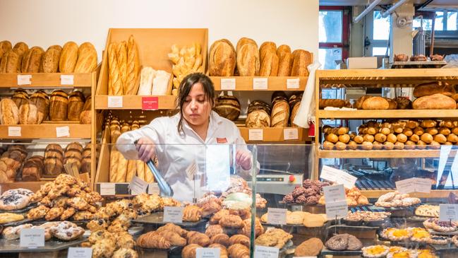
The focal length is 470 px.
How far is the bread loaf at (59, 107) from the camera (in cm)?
372.9
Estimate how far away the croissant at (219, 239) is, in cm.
182.8
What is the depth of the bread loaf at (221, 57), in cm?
361.3
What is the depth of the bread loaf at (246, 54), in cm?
365.8
